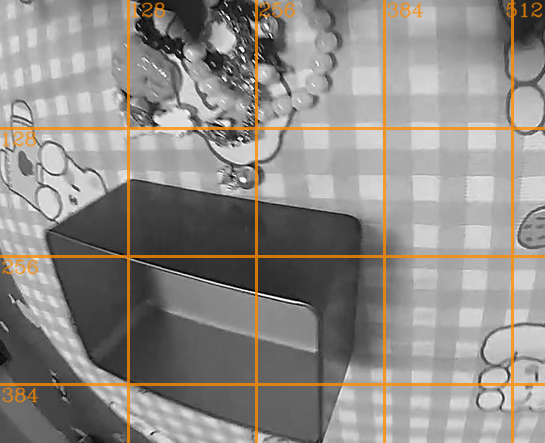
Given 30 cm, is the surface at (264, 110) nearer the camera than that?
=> Yes.
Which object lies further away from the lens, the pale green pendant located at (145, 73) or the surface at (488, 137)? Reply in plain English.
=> The pale green pendant located at (145, 73), by depth.
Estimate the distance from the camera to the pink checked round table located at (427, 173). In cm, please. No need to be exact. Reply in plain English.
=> Depth: 17 cm.
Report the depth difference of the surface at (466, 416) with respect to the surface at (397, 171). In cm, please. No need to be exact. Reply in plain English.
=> Around 5 cm, I think.
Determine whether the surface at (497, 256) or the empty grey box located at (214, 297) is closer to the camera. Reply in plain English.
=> The nearer one is the surface at (497, 256).
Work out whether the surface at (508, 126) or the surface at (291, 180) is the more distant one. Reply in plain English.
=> That would be the surface at (291, 180).
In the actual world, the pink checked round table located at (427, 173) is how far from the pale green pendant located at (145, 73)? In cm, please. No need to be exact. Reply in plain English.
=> approx 15 cm
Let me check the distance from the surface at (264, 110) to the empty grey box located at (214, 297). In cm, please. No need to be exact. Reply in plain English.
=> Just about 12 cm.
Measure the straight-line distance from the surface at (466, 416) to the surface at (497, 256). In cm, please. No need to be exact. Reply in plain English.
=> Somewhere around 12 cm.
